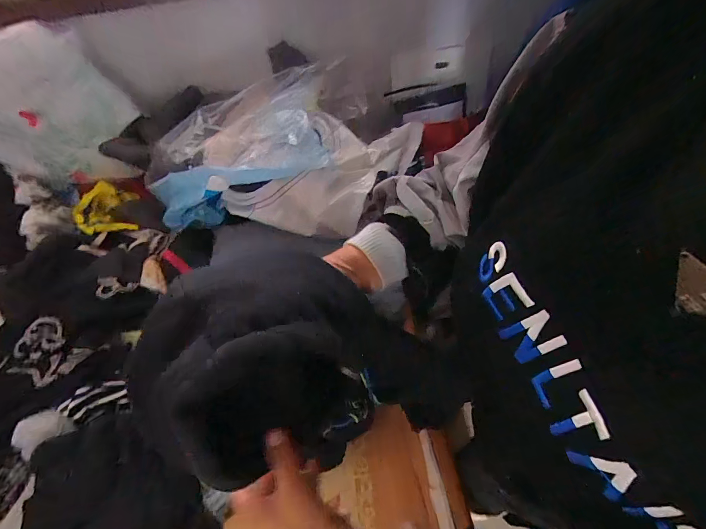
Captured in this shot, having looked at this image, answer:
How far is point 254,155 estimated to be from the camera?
2.652 feet

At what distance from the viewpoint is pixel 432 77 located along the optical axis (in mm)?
1272

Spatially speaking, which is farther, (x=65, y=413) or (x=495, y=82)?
(x=495, y=82)

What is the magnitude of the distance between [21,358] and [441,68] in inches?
58.05

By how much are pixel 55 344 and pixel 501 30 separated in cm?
145.7

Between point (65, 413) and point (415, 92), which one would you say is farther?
point (415, 92)

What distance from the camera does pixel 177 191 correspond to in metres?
0.866

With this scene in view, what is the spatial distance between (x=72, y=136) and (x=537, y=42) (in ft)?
4.254

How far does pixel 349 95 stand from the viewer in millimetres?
1126

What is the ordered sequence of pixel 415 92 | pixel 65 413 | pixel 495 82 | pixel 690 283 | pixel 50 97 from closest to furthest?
pixel 690 283
pixel 65 413
pixel 50 97
pixel 495 82
pixel 415 92

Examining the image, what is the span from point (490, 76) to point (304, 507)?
1248 mm

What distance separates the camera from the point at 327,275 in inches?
12.89

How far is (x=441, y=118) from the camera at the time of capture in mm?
1338

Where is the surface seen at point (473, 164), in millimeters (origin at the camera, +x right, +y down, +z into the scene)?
(107, -89, 311)

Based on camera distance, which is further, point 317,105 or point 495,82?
point 495,82

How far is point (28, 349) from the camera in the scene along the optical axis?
0.768 meters

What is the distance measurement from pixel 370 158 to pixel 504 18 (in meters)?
0.635

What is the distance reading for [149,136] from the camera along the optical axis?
1.096 metres

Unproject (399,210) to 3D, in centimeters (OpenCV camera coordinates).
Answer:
(5.4, -6.3, 40.5)

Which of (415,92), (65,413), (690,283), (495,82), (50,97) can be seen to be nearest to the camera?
(690,283)

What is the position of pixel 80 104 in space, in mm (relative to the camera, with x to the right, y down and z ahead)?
(-762, -447, 974)

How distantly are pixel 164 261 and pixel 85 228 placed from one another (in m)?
0.241

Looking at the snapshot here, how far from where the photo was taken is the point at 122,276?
103.1cm
